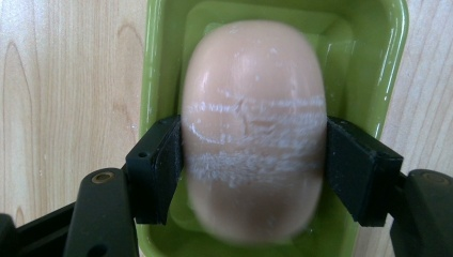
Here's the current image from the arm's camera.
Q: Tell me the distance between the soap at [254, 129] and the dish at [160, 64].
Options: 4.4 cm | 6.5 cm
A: 4.4 cm
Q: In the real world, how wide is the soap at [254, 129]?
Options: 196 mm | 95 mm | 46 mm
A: 46 mm
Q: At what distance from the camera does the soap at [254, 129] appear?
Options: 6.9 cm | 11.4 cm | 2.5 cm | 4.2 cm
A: 6.9 cm
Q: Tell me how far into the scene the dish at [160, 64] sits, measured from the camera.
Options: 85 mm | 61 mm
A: 85 mm
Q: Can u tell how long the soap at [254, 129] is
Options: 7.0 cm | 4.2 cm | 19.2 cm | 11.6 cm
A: 7.0 cm
